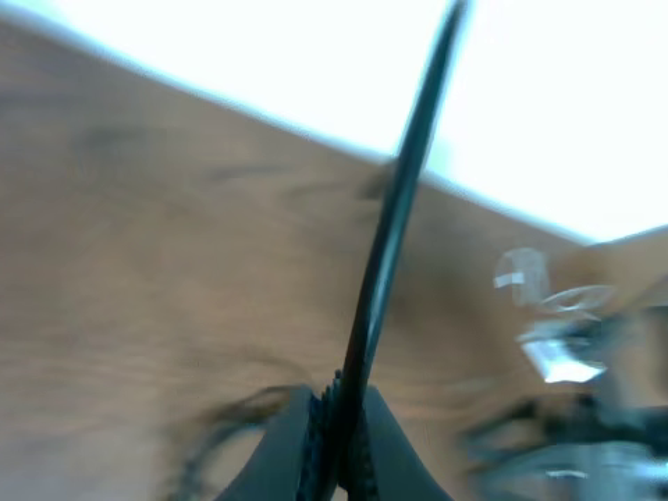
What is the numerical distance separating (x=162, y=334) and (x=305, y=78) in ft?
0.97

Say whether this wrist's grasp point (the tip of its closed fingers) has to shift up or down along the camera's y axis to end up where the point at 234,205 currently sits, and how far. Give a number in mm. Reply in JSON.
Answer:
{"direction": "up", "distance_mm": 81}

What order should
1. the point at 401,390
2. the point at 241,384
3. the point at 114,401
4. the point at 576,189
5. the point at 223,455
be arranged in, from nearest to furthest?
1. the point at 114,401
2. the point at 223,455
3. the point at 241,384
4. the point at 401,390
5. the point at 576,189

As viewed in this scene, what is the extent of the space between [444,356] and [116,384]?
400 millimetres

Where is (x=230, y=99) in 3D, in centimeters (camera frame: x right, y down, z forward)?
(-11.5, -16.7, 50.0)

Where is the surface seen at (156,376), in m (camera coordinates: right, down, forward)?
(-0.149, 0.106, 0.379)

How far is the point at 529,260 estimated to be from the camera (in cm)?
79.4

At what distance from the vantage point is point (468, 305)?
2.148 ft

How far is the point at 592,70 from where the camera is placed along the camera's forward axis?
473mm

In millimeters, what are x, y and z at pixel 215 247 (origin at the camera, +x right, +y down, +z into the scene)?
(-116, -3, 443)

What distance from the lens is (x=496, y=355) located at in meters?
0.66

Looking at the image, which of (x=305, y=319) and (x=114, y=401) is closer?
(x=114, y=401)

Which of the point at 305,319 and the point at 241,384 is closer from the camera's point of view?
the point at 241,384

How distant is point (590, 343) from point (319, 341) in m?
0.26

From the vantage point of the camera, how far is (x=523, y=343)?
0.71m

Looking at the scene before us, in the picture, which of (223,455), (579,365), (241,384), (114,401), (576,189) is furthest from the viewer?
(576,189)

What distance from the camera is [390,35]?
0.42m

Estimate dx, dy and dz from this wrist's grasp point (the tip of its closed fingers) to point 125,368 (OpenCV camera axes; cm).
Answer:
(-16.9, 6.2, 27.2)

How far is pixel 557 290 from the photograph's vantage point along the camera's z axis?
82.4 centimetres

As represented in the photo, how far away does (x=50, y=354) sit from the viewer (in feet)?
1.11

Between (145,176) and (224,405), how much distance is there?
0.22 metres

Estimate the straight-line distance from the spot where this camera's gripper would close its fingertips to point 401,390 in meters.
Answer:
0.47

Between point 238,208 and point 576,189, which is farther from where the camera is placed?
point 576,189

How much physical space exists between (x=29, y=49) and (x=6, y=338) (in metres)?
0.25

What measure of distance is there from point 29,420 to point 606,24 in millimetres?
585

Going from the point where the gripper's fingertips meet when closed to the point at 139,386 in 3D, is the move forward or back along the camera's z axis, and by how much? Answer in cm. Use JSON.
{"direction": "forward", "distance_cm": 27.4}

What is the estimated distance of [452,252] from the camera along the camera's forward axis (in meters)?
0.67
